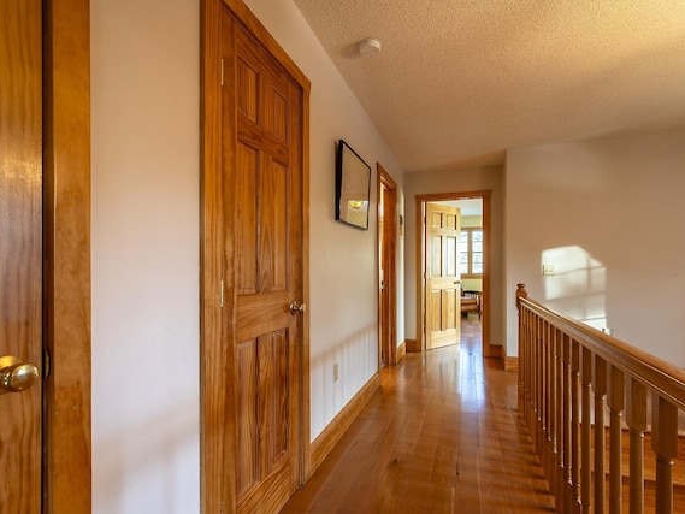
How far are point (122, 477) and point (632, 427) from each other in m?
1.27

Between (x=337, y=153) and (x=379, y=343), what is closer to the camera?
(x=337, y=153)

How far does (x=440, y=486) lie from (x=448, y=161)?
358 centimetres

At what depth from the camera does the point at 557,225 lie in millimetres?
3769

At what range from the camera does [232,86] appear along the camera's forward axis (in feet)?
4.19

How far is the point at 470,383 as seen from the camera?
134 inches

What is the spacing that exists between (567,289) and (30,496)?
14.0 ft

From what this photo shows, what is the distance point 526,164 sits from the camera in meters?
3.87

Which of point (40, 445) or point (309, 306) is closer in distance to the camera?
point (40, 445)

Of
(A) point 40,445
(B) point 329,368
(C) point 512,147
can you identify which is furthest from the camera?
(C) point 512,147

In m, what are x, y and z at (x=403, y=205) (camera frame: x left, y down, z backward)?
(-0.83, -0.69, -4.78)

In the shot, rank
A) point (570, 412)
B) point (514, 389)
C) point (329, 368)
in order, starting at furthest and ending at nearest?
point (514, 389) > point (329, 368) > point (570, 412)

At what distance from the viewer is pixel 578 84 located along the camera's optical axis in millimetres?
2500

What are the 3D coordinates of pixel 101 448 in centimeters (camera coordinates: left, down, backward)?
(54, 43, -82)

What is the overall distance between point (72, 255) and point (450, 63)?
2.28 m

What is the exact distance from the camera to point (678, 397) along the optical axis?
2.22 feet

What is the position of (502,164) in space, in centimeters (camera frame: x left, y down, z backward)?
(-199, -115, -440)

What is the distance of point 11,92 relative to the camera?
650mm

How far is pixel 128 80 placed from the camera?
0.89 m

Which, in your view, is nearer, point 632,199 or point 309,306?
point 309,306

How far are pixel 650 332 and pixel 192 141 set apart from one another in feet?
14.3

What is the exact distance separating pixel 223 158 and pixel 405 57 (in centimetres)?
152

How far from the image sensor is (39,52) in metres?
0.69
